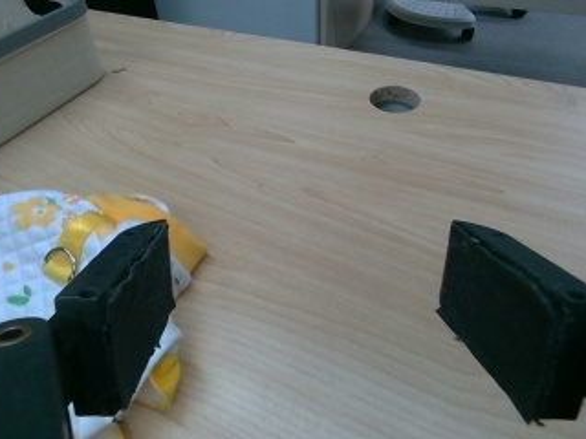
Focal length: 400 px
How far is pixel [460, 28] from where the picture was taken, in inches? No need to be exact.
Seen from the camera, pixel [460, 28] lies at a depth of 64 inches.
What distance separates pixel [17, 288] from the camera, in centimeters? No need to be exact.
The camera sees pixel [17, 288] at a depth of 23 centimeters.
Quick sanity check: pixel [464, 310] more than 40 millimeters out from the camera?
yes
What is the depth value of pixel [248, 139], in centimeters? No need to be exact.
The distance from the camera to pixel [248, 139] is 37 centimeters.
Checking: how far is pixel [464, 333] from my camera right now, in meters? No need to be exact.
The estimated depth of pixel [464, 333] from the camera is 0.09 meters.
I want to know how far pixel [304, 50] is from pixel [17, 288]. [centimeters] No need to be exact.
The 3D distance between pixel [304, 50] and pixel [17, 288] comes to 40 centimeters.
